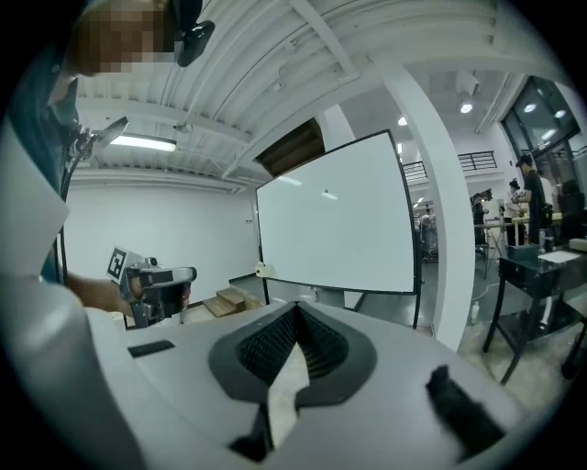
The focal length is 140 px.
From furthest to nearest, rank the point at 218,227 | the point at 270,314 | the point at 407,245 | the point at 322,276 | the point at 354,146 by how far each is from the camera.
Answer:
the point at 218,227 → the point at 322,276 → the point at 354,146 → the point at 407,245 → the point at 270,314

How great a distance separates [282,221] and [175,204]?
8.627 ft

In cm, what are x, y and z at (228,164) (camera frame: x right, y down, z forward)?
(-130.7, -136.8, 235.0)

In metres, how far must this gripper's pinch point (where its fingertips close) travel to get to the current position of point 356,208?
0.72

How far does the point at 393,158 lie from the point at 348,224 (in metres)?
0.43

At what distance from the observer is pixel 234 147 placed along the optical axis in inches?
79.04

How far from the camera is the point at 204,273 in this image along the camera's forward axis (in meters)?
2.56

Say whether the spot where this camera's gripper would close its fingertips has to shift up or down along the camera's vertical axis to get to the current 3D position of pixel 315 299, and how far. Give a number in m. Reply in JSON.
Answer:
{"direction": "down", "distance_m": 0.816}

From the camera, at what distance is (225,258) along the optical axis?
2.98m

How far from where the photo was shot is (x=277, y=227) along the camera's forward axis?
3.660 ft

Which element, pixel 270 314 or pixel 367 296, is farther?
pixel 367 296

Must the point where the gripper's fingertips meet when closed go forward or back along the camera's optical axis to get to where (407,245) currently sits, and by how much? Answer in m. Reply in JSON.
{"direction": "forward", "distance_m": 0.450}

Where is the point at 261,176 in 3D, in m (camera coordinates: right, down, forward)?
(-0.792, -1.345, 2.974)

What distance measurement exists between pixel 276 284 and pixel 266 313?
9.025 ft

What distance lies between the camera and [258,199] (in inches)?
49.93

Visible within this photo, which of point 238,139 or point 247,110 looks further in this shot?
point 238,139

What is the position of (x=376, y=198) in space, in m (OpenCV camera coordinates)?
(0.411, -0.189, 0.641)

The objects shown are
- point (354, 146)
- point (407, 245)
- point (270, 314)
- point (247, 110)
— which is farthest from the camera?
point (247, 110)

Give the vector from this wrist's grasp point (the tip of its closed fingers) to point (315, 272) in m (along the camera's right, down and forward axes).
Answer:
(0.137, 0.193, 0.798)

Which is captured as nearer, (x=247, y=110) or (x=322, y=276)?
(x=322, y=276)

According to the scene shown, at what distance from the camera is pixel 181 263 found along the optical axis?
2230 mm

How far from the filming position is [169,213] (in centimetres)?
212.4

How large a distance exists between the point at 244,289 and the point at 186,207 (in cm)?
205.4

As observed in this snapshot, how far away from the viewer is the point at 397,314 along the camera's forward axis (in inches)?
42.36

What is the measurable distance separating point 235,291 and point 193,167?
8.838ft

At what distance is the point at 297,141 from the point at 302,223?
5.294 feet

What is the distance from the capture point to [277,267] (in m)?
1.14
